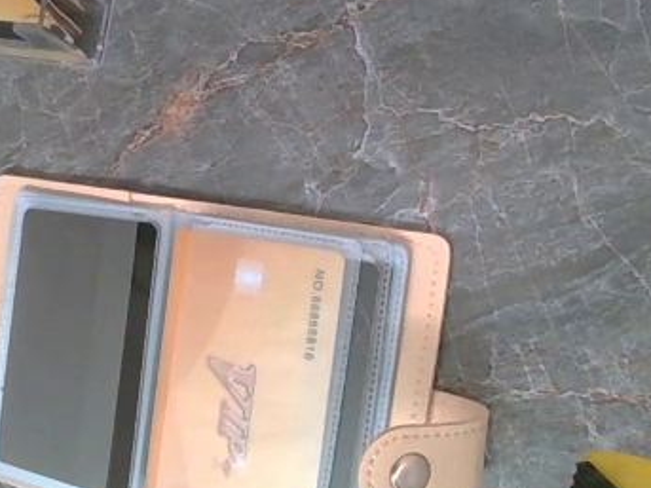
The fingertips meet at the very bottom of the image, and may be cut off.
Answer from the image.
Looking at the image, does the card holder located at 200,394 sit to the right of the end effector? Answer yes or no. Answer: no
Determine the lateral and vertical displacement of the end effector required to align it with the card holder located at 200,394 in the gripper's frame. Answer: 0.019 m to the left, 0.072 m down
